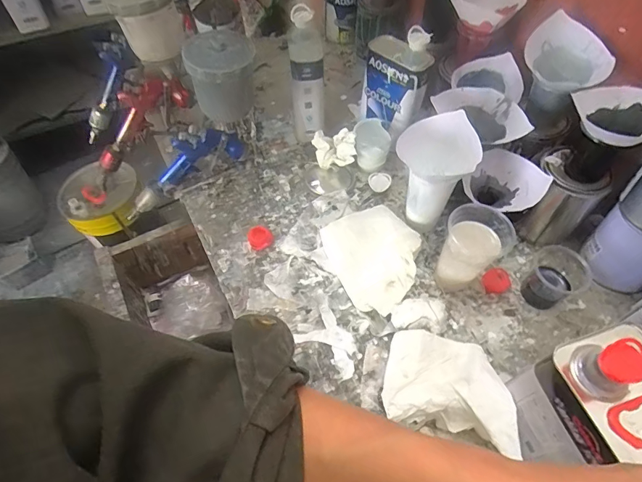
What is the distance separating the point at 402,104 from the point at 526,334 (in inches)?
17.13

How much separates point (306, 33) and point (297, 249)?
412mm

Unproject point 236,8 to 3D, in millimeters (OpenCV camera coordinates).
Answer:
(-176, -484, 847)

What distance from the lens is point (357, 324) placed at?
1.999ft

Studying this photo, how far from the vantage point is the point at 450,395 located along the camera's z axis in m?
0.490

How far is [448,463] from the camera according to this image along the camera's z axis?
211 millimetres

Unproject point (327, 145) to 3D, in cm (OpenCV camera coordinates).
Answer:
(1.3, -18.6, 79.3)

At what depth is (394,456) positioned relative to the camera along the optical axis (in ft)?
0.709

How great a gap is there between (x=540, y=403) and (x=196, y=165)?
2.202ft

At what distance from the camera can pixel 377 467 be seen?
0.217 meters

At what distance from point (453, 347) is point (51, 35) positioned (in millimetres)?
2036

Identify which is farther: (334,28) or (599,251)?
(334,28)

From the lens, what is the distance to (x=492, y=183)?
2.223ft

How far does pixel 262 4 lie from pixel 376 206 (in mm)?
1207

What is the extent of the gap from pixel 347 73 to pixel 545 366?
842 mm

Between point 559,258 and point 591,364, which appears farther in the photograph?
point 559,258

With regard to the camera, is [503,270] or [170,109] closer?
[503,270]

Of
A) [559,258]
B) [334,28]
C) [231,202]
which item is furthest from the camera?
[334,28]

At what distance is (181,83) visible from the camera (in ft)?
2.560

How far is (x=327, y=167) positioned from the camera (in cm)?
79.2

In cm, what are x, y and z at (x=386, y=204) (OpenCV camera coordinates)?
(12.1, -6.8, 75.1)

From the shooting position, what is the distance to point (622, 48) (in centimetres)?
57.5

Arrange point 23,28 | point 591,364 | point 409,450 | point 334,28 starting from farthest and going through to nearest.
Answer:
point 23,28 > point 334,28 > point 591,364 > point 409,450
